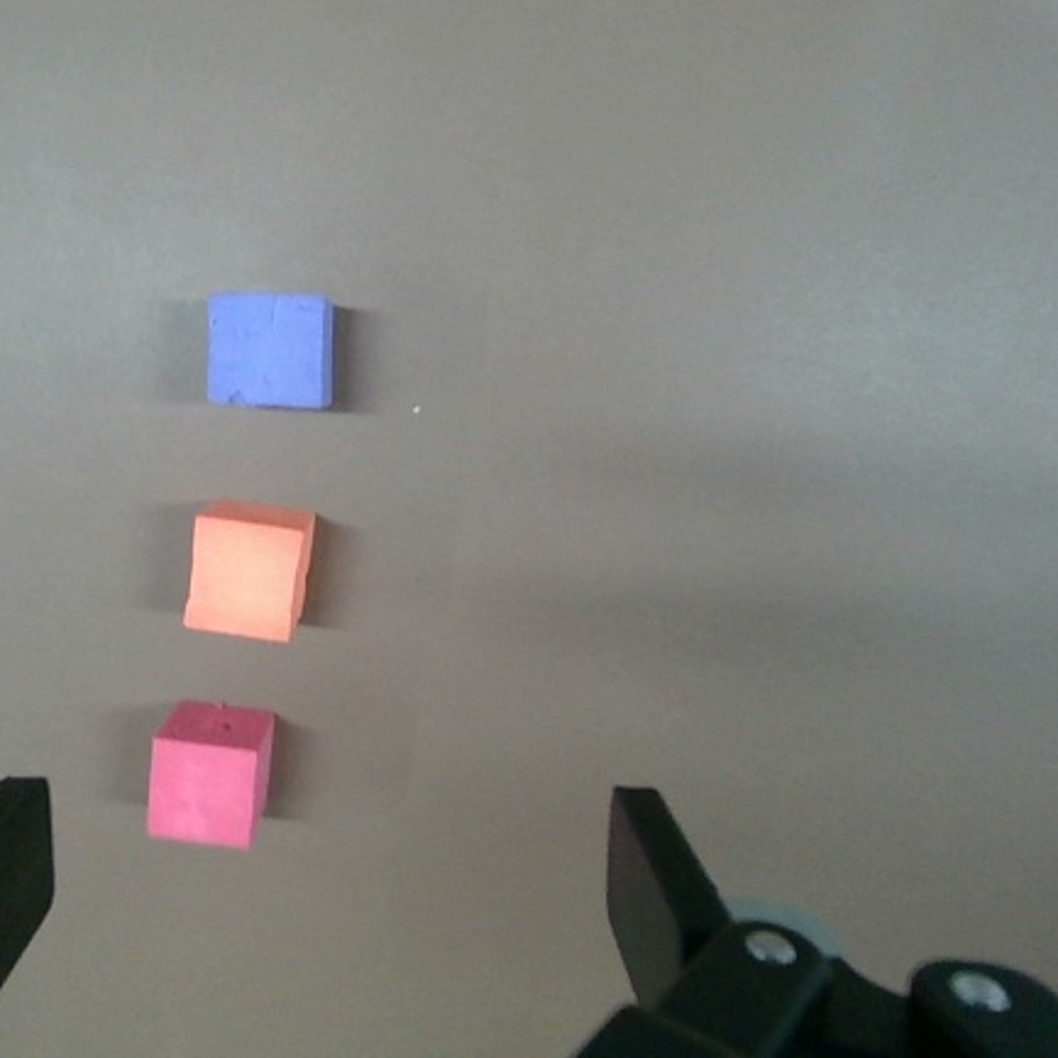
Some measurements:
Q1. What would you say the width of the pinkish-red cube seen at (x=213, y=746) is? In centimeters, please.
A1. 6.5 centimeters

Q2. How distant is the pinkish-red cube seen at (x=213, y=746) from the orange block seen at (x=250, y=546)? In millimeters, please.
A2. 117 millimeters

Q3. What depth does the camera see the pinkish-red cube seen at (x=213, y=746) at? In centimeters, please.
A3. 53.1 centimeters

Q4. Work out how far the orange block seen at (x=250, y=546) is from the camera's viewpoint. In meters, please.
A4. 0.514 meters

